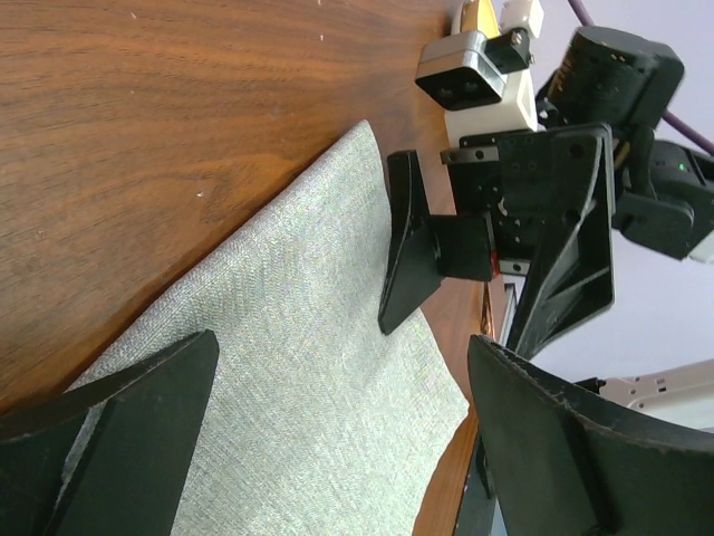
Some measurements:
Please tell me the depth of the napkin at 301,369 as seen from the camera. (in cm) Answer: ~20.3 centimeters
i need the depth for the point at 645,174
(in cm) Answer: ~29.4 centimeters
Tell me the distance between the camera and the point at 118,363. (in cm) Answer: ~12.1 centimeters
